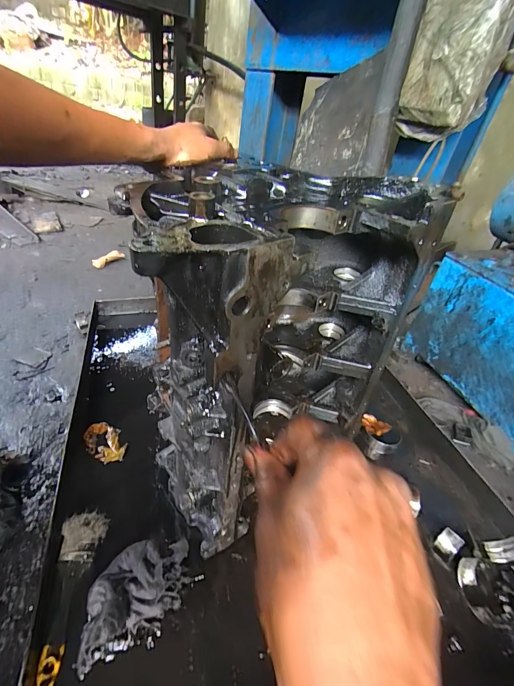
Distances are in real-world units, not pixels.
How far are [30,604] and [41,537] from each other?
7.6cm

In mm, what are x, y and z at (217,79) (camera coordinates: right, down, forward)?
(-273, -1803, 2015)

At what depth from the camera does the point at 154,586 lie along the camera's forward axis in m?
0.436

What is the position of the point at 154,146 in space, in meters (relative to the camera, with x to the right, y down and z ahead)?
(-0.115, -0.221, 0.333)

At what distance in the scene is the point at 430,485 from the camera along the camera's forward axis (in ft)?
2.191

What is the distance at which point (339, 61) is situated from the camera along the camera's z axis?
1001 millimetres

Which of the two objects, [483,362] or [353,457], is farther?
[483,362]

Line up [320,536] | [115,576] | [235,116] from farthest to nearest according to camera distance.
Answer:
[235,116], [115,576], [320,536]

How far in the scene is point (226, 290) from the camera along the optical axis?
0.217 m

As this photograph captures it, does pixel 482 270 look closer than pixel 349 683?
No

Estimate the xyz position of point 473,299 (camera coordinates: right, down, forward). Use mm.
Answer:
(451, -102, 731)

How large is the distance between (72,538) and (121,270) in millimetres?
871

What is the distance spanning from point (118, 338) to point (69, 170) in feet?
6.266

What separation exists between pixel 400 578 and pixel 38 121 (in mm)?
375

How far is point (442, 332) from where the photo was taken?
0.822m

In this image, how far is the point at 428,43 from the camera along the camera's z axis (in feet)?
2.398

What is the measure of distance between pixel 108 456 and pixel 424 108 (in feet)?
3.529

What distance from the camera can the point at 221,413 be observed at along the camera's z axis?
324 mm

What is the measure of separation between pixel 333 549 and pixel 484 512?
0.627 m

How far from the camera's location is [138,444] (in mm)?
620

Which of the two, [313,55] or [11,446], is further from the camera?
[313,55]

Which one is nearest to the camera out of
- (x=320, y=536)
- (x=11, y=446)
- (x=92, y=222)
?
(x=320, y=536)

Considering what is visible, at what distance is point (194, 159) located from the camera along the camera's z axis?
0.380m
